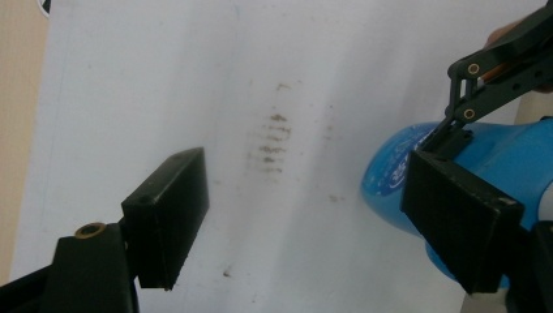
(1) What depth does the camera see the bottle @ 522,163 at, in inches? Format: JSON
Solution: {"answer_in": 4.9}
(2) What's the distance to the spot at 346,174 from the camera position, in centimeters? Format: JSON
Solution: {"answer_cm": 29.8}
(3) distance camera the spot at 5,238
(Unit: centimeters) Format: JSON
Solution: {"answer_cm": 31.8}
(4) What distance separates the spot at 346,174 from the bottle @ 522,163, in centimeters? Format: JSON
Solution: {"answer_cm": 17.8}
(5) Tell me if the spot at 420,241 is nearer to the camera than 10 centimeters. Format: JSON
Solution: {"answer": false}
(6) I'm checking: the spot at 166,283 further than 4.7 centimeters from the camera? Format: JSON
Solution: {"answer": true}
